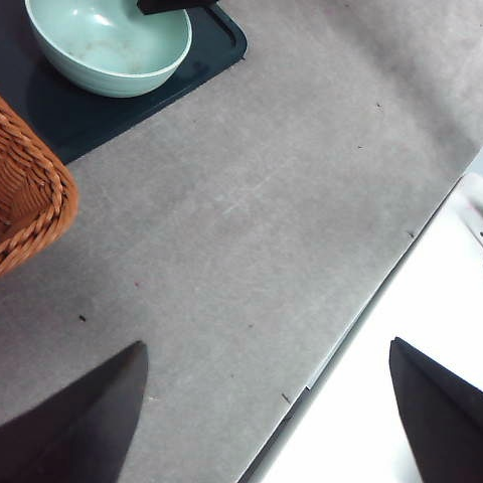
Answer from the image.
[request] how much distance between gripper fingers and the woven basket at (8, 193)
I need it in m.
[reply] around 0.251 m
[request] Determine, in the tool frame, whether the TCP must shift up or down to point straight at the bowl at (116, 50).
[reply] up
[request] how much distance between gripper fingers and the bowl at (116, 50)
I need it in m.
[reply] around 0.369 m
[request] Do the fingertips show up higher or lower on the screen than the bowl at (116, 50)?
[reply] lower
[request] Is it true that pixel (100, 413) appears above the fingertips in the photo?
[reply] no
